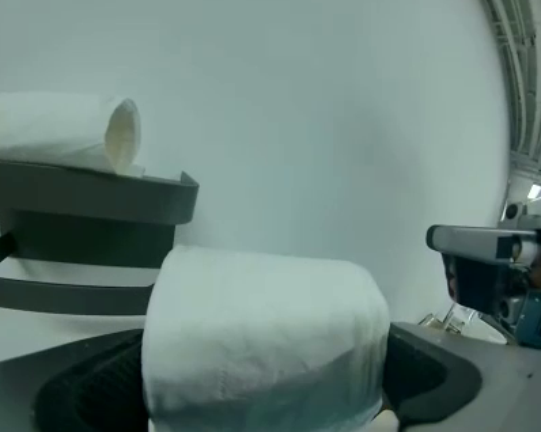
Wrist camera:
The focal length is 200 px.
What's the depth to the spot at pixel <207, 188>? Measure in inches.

7.3 in.

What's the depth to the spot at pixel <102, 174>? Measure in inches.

2.7 in.

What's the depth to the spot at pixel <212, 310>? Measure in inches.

2.6 in.

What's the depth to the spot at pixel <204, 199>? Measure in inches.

7.4 in.

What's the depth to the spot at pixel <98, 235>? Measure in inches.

5.7 in.

